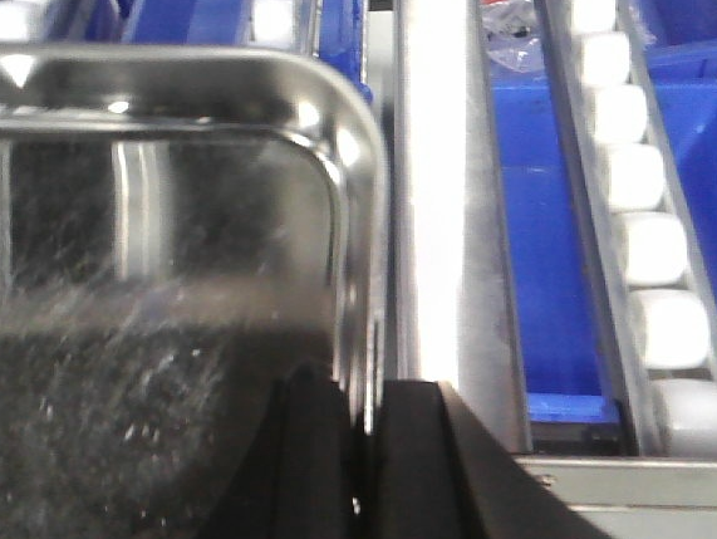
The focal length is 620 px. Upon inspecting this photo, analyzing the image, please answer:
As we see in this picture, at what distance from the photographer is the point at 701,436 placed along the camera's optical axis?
0.224 meters

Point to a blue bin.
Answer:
(551, 225)

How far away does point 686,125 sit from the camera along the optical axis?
2.610 feet

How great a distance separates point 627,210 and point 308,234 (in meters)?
0.149

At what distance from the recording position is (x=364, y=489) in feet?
0.315

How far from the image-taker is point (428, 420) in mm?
103

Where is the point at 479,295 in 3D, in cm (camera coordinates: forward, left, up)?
(22.6, -4.4, -1.0)

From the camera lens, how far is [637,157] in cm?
27.2

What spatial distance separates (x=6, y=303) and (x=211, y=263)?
0.211ft

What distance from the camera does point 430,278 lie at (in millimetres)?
229

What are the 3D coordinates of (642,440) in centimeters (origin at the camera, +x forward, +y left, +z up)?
(22.7, -10.1, -6.1)

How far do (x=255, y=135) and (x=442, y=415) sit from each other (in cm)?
12.5

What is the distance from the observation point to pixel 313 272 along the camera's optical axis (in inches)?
7.29

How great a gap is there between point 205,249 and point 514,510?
0.138m

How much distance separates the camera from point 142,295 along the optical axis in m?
0.188
